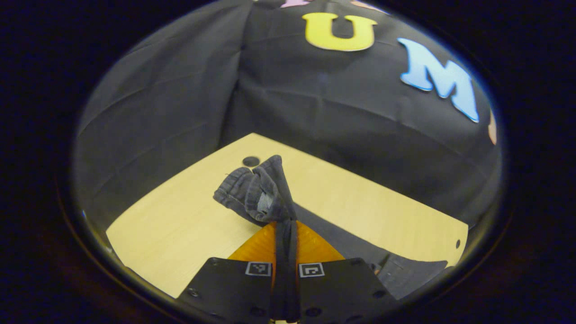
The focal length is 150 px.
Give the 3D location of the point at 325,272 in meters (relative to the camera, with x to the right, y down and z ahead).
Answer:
(0.018, 0.058, 0.049)

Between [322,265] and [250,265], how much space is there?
3.7cm

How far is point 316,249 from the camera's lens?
7.7 cm

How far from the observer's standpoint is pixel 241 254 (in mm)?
69

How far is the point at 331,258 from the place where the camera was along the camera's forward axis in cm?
6.5

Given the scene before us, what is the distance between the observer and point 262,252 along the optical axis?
0.074 m

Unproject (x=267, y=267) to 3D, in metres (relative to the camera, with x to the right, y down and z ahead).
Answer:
(-0.010, 0.057, 0.053)

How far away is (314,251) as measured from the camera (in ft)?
0.243

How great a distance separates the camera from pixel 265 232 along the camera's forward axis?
0.334ft

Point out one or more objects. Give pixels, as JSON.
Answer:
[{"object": "table", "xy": [180, 220]}]

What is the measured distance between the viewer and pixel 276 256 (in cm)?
7.0

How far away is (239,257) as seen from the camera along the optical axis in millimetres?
67
